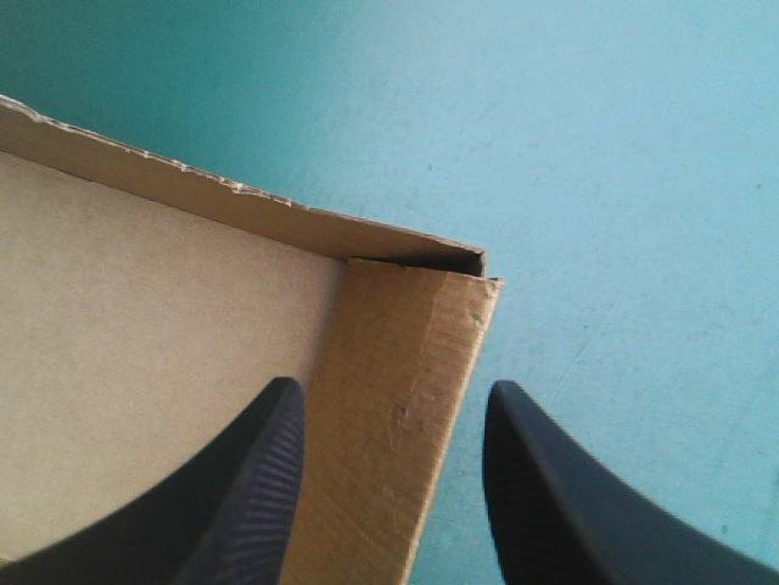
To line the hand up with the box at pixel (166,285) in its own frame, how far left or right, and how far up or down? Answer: left 0.108 meters, down 0.038 meters
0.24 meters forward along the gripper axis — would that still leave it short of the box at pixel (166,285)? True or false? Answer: false
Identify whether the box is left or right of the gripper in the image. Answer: left
